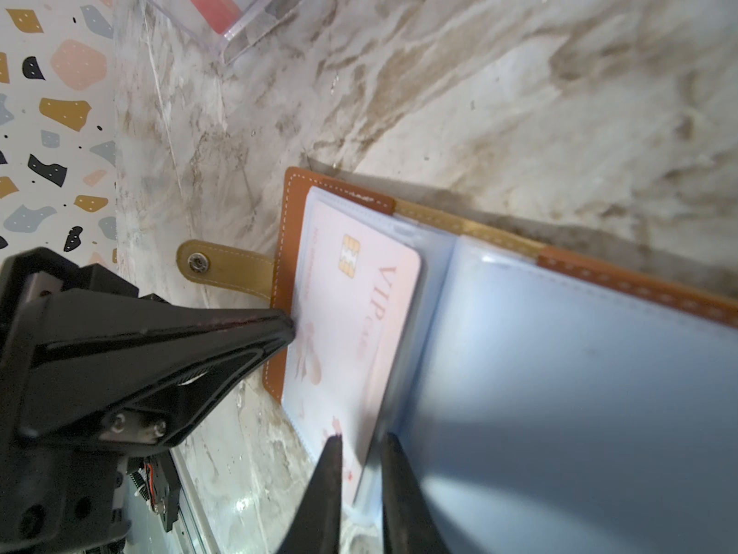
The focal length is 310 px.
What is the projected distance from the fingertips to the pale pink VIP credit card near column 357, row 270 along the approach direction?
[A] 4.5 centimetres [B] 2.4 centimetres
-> [B] 2.4 centimetres
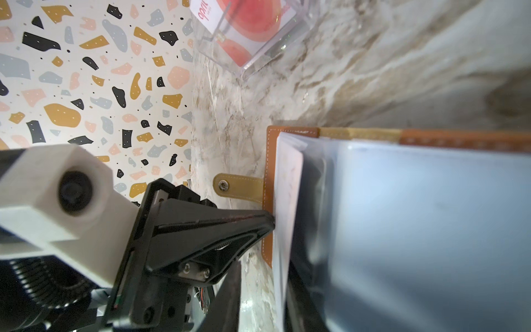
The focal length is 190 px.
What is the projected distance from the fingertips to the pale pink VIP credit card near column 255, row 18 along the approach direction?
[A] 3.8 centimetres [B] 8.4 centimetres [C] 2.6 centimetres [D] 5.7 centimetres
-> [B] 8.4 centimetres
